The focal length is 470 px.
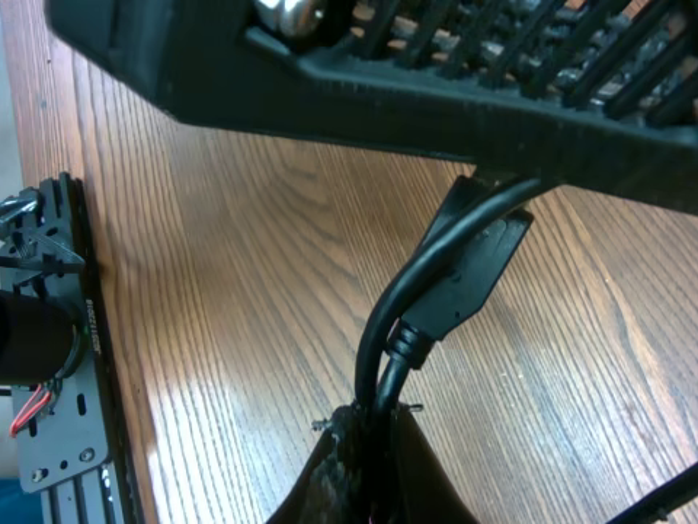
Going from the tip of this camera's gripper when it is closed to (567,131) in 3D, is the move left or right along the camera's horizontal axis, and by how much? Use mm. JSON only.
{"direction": "right", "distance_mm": 20}

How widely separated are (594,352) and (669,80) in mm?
284

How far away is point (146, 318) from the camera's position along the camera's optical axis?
0.394 meters

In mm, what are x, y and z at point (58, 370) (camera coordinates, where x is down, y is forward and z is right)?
(79, 359, -210)

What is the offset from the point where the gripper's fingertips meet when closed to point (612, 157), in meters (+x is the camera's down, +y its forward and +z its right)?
(-0.047, -0.038, 0.026)

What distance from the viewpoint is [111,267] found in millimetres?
418

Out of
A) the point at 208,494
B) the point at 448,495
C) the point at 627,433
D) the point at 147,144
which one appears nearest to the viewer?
the point at 448,495

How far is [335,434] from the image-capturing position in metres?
0.079

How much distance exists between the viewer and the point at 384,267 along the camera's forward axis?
35.1cm

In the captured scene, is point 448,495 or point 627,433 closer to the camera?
point 448,495

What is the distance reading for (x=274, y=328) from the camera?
362 millimetres

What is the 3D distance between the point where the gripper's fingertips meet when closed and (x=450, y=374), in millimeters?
235

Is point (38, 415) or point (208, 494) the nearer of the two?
point (208, 494)

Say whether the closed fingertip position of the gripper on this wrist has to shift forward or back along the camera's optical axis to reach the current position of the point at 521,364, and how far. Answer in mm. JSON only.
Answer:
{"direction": "forward", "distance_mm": 212}

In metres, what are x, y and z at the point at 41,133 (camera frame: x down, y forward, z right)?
(-0.127, 0.486, -0.302)

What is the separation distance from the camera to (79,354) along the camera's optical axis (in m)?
0.364

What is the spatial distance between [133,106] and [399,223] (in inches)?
11.41

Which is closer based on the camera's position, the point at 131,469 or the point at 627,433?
the point at 627,433

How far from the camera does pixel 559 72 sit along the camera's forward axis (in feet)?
0.186

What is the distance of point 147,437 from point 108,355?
0.237 feet

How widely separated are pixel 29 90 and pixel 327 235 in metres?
0.375

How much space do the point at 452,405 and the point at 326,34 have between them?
0.294 meters

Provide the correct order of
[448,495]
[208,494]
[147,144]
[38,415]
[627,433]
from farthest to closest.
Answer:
[147,144], [38,415], [208,494], [627,433], [448,495]

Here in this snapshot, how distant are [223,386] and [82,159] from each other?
0.266m

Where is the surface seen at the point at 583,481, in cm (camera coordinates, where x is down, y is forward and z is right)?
(13.5, 27.9, 14.5)

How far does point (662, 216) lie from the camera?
0.309 metres

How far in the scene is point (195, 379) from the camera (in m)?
0.367
